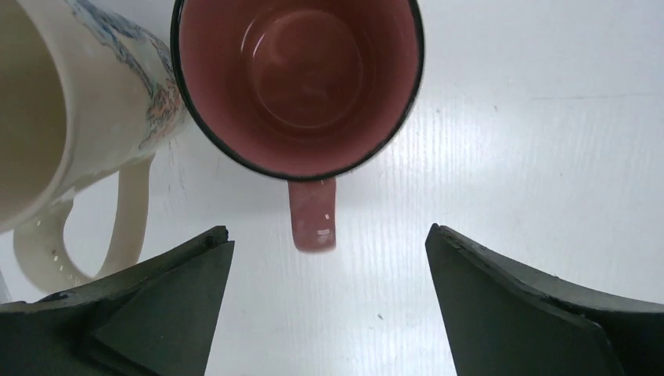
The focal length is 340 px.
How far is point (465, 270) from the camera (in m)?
0.11
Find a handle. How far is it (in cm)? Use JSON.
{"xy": [52, 272], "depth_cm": 12.5}
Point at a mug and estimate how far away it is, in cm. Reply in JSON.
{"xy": [298, 70], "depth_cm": 22.5}
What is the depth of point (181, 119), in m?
0.21
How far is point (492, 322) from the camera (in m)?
0.09
